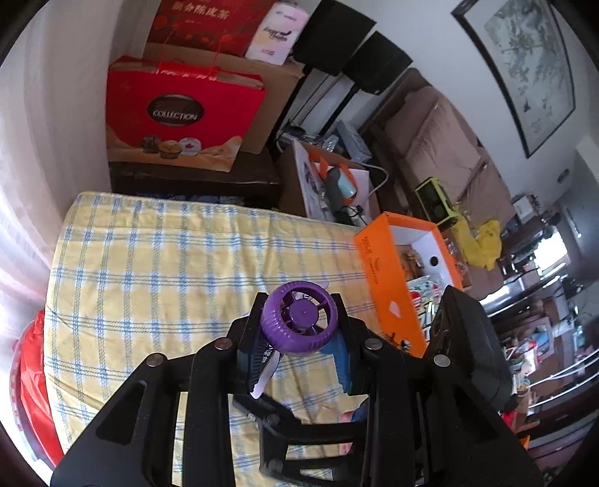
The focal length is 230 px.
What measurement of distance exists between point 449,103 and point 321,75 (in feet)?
1.834

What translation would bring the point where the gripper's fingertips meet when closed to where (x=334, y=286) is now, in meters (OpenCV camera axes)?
(0.049, 0.024, 0.166)

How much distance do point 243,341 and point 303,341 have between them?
0.071ft

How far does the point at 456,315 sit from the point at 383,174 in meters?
0.825

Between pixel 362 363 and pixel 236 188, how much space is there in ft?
1.828

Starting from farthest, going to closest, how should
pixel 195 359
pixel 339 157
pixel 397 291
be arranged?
pixel 339 157
pixel 397 291
pixel 195 359

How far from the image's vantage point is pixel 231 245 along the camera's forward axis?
252mm

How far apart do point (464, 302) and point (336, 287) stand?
201mm

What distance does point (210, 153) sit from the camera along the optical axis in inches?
18.76

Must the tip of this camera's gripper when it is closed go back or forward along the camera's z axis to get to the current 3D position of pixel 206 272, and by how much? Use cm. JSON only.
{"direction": "forward", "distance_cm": 9.4}

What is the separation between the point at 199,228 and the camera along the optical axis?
24.3 cm

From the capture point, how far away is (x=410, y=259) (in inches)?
16.01

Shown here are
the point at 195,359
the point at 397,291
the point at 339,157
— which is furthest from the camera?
the point at 339,157

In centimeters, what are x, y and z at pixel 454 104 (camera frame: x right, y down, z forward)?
(83.5, -72.8, 85.3)

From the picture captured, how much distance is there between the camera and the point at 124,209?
0.205 m

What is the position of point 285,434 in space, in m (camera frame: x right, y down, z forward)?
(-0.006, 0.098, 0.087)

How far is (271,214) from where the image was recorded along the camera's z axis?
302mm

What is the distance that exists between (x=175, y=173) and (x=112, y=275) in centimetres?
37.1

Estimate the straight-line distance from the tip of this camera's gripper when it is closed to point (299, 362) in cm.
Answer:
13.1

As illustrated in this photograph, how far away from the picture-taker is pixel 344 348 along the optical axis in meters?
0.078

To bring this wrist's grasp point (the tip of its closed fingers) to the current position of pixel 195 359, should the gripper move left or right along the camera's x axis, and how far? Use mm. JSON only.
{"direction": "left", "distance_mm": 34}

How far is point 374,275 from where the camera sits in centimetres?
31.7

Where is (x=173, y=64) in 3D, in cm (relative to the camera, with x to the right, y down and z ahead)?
(-23.4, -33.7, 29.4)

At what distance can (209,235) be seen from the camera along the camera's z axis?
0.245 metres

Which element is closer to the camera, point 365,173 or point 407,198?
point 407,198

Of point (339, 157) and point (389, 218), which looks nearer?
point (389, 218)
